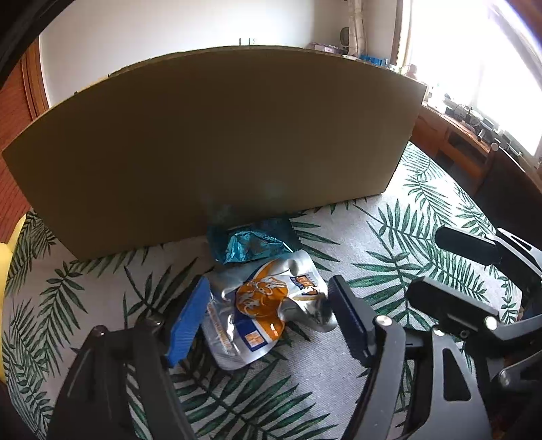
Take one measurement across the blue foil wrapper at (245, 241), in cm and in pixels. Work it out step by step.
Physical size ≈ 5.8 cm
Endpoints: (210, 247), (296, 234)
Size in the image = sqrt((296 - 210)^2 + (247 - 234)^2) = 87 px
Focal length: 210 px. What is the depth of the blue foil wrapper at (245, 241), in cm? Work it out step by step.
Depth = focal length * physical size / size in the image = 210 * 5.8 / 87 = 14.0 cm
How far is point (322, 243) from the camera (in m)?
0.152
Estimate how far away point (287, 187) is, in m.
0.141
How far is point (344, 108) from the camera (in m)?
0.102
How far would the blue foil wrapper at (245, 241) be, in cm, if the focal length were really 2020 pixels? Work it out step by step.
Depth = focal length * physical size / size in the image = 2020 * 5.8 / 87 = 134.7 cm
